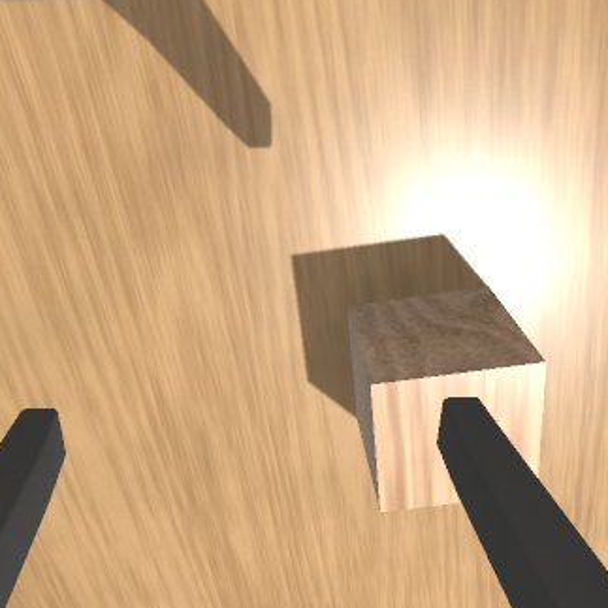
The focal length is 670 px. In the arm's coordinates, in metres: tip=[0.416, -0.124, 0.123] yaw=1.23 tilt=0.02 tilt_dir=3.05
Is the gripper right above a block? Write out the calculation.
Block: pixel (432, 368)
Spot straight below the gripper: (247, 251)
Error right in the image ≈ 0.057 m
Error up in the image ≈ -0.021 m
Image right, in the arm's axes = (cos(yaw), sin(yaw)) = (cos(1.23), sin(1.23)) = (0.334, 0.942)
Image up, in the arm's axes = (-sin(yaw), cos(yaw)) = (-0.942, 0.334)
Move = error right · image right + error up · image up = 0.057 · (0.334, 0.942) + (-0.021) · (-0.942, 0.334) = (0.039, 0.047) m
Target = tip + move = (0.416, -0.124) + (0.039, 0.047) = (0.455, -0.077) m
Length of the move = √(0.039² + 0.047²) = 0.061 m
Lined up (within 0.02 m)? 0.061 ≥ 0.02, so no
